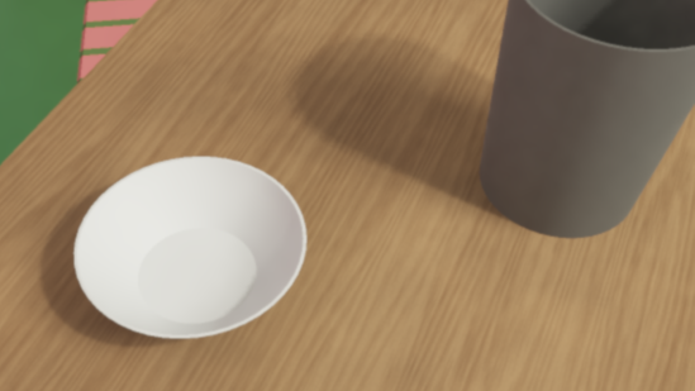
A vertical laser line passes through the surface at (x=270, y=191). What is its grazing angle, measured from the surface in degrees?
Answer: 35°
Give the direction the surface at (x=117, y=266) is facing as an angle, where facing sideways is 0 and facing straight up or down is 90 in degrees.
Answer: 44°
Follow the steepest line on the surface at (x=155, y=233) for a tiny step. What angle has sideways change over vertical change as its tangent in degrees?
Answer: 45°
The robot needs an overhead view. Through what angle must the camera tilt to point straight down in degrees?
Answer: 42°
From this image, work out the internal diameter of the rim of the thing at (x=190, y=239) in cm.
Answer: 8.1 cm
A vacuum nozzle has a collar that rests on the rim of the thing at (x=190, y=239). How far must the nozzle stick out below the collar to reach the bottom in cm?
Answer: 2.1 cm
